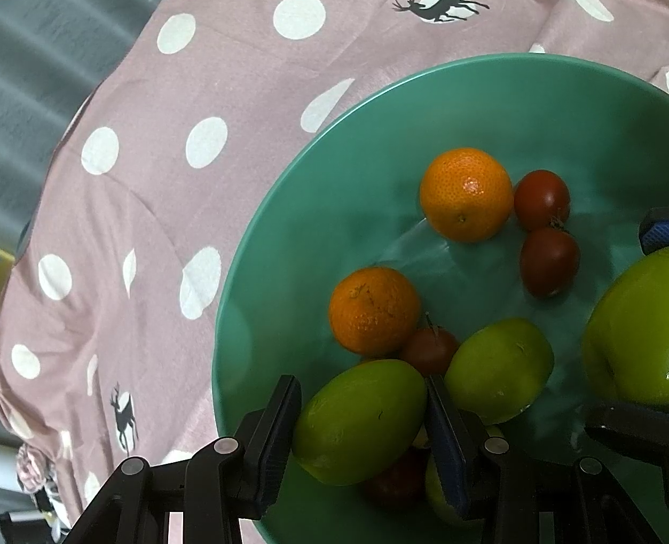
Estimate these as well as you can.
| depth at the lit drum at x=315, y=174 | not in view |
| measured distance the point at x=348, y=334 to the point at x=389, y=279 | 3.1 cm |
| foreground pick, the point at x=579, y=68 vs the point at x=467, y=61 | the point at x=579, y=68 |
| green bowl pixel | x=280, y=232 |
